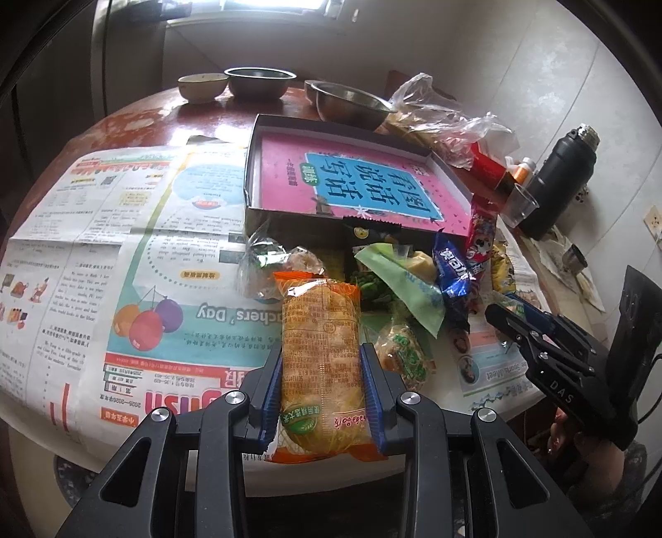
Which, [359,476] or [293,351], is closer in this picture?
[293,351]

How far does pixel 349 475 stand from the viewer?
128 mm

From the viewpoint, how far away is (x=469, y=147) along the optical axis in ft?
1.363

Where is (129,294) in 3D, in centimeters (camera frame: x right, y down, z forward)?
(-14.5, 0.8, 14.9)

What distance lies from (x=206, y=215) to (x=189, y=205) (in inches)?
0.95

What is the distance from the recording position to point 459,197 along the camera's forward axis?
0.339 meters

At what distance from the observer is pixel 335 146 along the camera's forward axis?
340 mm

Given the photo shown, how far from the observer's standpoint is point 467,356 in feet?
0.650

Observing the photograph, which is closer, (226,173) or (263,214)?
(263,214)

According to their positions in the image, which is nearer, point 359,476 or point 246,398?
point 246,398

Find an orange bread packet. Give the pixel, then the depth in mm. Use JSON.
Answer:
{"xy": [320, 352], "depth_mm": 107}

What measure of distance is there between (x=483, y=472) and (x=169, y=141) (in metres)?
0.441

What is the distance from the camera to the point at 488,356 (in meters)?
0.205

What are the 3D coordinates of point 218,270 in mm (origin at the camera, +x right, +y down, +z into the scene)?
(-82, -10, 182)

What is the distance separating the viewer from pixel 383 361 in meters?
0.141

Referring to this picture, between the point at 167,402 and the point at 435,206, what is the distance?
1.181 feet

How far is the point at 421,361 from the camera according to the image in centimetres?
15.3

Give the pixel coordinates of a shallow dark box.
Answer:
[256, 166]

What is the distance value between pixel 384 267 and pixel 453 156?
45.9cm

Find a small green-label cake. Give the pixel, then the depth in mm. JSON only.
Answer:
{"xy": [407, 356], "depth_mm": 149}
